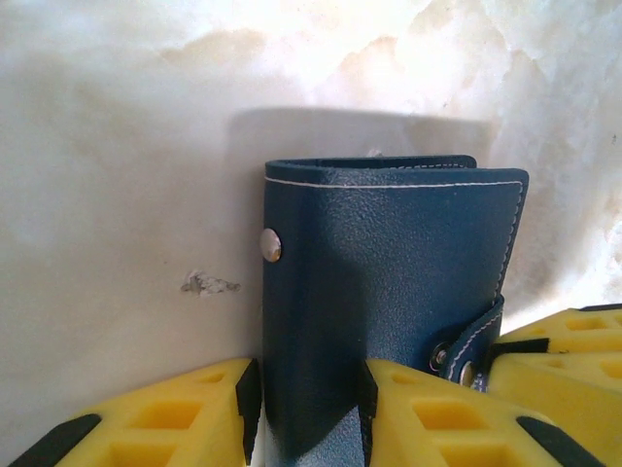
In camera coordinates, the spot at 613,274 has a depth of 22.4 centimetres.
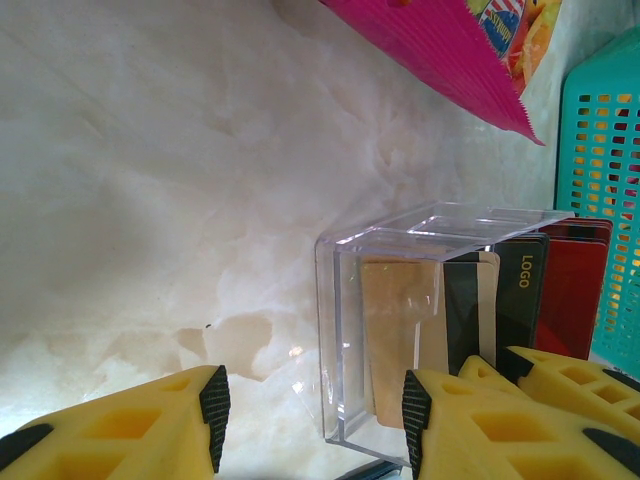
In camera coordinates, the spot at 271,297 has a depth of 15.1 centimetres.
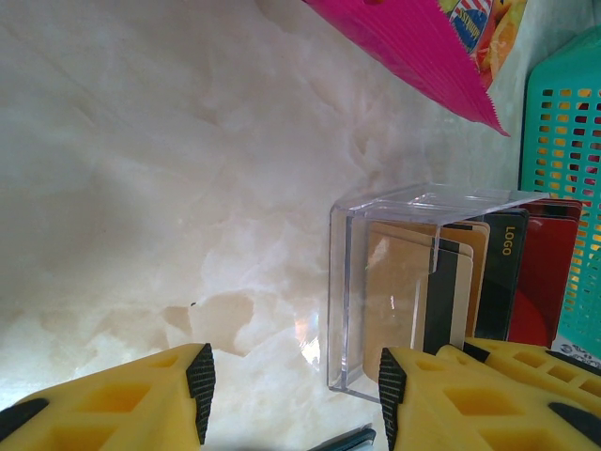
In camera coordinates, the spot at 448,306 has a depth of 15.8 centimetres.
